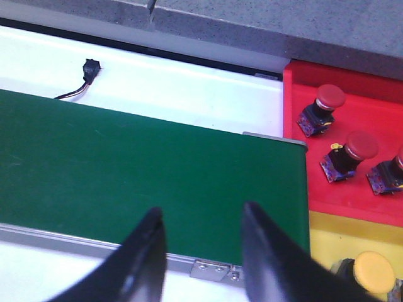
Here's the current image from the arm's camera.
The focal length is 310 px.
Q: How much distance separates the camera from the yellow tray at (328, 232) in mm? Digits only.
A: 380
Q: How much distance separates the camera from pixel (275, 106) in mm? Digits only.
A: 486
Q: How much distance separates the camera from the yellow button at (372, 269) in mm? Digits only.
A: 287
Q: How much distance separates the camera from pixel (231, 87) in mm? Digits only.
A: 497
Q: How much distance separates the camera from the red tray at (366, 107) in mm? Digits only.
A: 502
